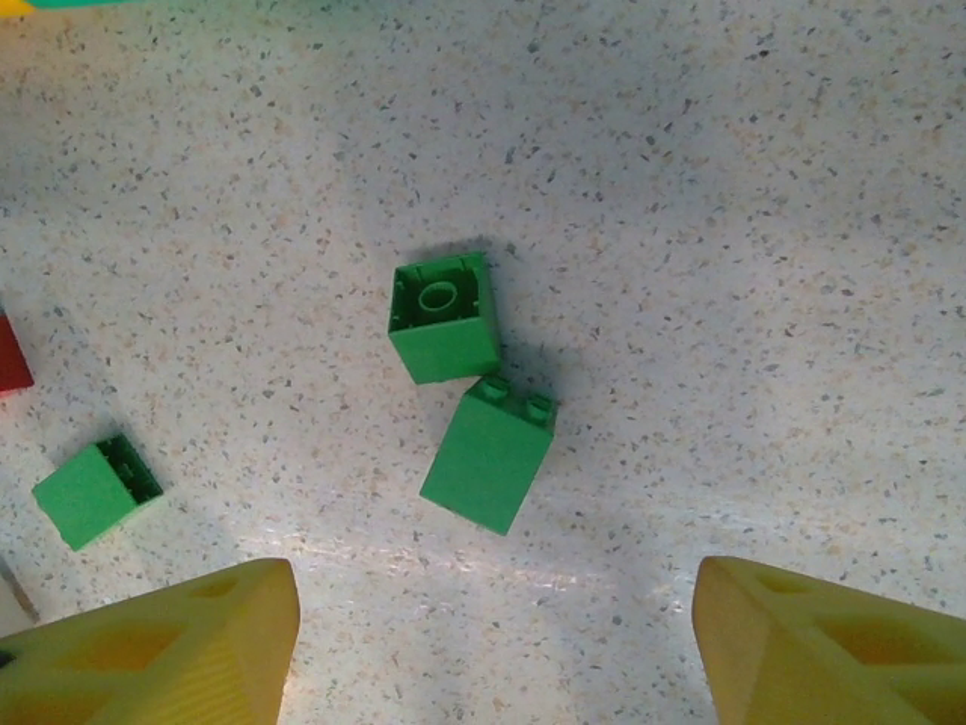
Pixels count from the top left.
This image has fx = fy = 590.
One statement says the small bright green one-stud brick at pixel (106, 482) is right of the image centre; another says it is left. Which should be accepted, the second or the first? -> the second
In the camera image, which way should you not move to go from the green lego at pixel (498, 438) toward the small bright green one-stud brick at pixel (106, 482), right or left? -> right
